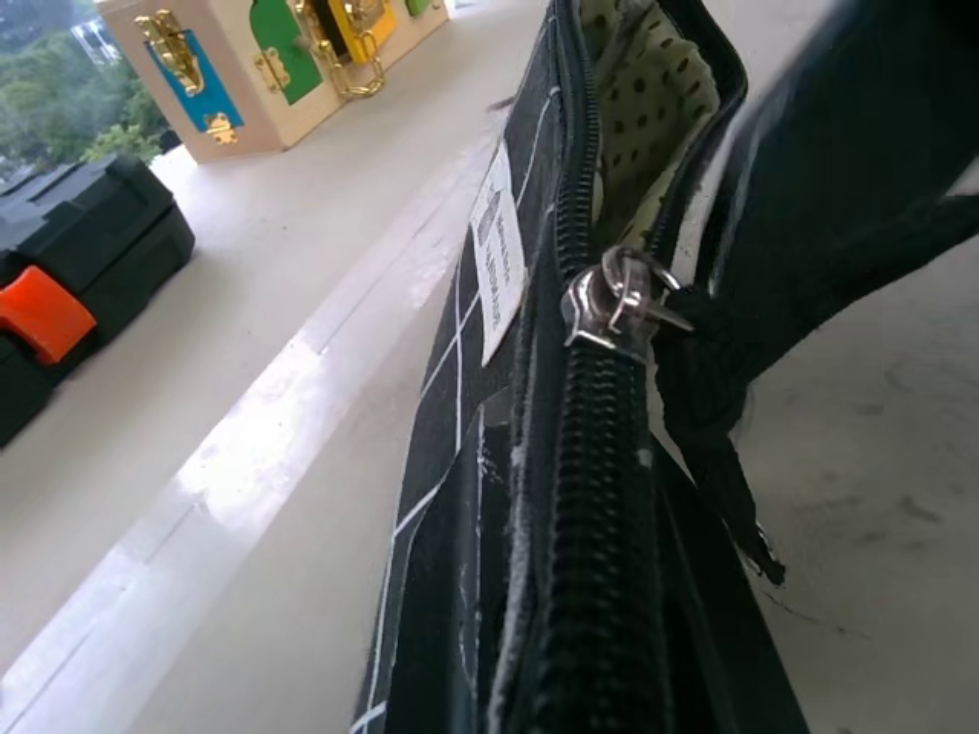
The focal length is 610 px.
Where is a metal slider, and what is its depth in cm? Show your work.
Location: (614, 309)
Endpoints: (590, 268), (647, 349)
Span in pixels = sqrt((647 - 590)^2 + (349 - 268)^2) = 99 px
Actual span ≈ 1.1 cm
Distance from the camera = focal length * actual span / span in pixels = 610 * 1.1 / 99 = 6.8 cm
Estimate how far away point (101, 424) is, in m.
0.240
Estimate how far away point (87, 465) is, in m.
0.223
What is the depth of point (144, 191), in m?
0.300
